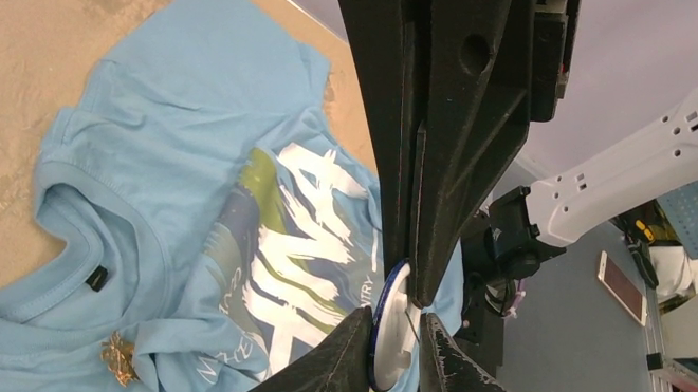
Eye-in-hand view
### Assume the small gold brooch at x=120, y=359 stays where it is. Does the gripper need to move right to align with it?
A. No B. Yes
A.

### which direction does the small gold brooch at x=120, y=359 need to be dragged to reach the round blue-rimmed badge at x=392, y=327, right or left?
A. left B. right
B.

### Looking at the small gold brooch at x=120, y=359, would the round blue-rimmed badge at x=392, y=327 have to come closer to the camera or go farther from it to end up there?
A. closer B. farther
B.

